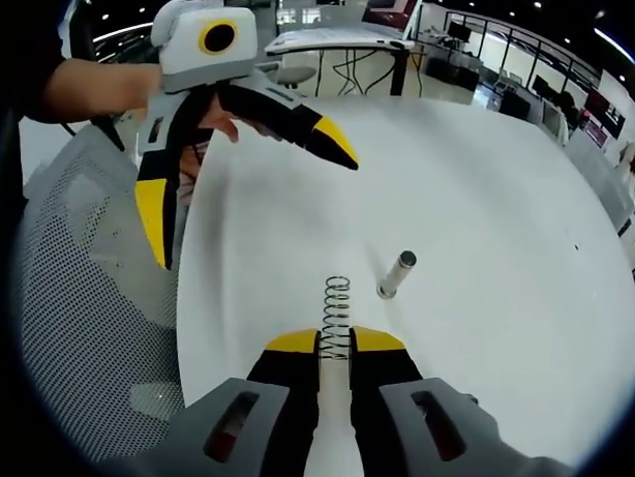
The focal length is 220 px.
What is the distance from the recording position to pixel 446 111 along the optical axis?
0.404 metres

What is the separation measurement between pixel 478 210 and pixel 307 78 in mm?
1986

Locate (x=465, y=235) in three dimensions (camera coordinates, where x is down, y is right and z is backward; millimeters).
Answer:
(-3, 165, -204)

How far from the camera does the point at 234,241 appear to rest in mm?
208

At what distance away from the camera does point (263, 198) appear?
9.44 inches

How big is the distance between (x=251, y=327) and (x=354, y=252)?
0.111m

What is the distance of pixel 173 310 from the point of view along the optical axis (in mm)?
177

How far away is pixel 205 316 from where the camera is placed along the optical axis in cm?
16.6

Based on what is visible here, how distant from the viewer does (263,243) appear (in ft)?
0.675

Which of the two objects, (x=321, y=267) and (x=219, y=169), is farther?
(x=219, y=169)

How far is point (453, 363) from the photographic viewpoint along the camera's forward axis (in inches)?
5.30

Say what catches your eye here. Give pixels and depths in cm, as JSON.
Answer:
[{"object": "spring", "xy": [336, 305], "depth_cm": 17.1}]

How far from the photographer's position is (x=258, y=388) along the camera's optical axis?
56 millimetres

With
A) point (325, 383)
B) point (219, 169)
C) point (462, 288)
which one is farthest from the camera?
point (219, 169)

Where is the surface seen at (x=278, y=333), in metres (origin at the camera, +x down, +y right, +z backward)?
(0.075, -0.031, -0.159)

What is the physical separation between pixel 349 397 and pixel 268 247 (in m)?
0.148

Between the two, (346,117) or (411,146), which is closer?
(411,146)

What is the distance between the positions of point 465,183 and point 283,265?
0.267 m
